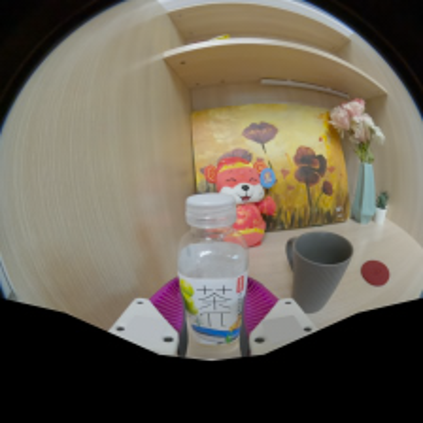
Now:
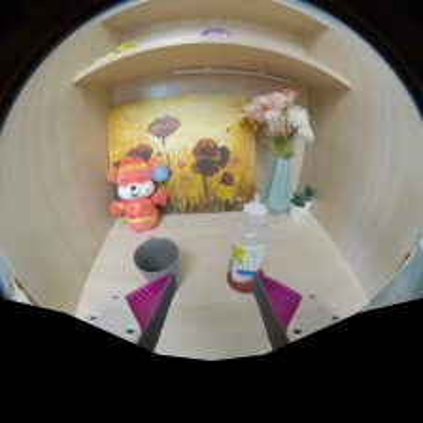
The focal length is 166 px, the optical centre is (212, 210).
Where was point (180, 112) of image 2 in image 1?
[275, 119]
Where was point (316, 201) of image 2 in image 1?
[390, 205]
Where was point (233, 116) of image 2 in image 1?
[321, 126]
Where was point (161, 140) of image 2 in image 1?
[261, 146]
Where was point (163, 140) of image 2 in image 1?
[263, 146]
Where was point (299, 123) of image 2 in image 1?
[375, 128]
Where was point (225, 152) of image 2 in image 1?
[322, 160]
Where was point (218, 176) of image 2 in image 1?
[319, 185]
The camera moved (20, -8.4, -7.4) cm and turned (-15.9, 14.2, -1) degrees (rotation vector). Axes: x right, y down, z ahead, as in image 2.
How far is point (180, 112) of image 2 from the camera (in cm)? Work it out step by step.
Same point in image 1: (275, 119)
Lens distortion: too large to triangulate
Depth by eye ≈ 44.2 cm
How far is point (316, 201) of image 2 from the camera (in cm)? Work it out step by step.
Same point in image 1: (390, 205)
Lens distortion: too large to triangulate
Depth by eye ≈ 53.3 cm
